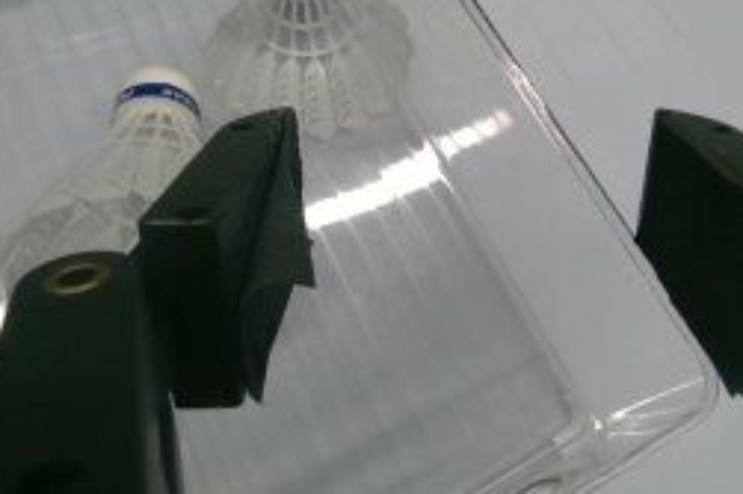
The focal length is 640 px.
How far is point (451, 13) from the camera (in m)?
0.260
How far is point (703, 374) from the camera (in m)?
0.213
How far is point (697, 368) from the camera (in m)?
0.213
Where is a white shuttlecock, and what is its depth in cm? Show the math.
Location: (330, 69)
Opposite edges: (239, 2), (393, 96)
Size in the image = √((393 − 239)² + (96 − 2)²) = 180 px
Physical size ≈ 6.0 cm
Distance from the camera = focal length × physical size / size in the image = 640 × 6.0 / 180 = 21.3 cm
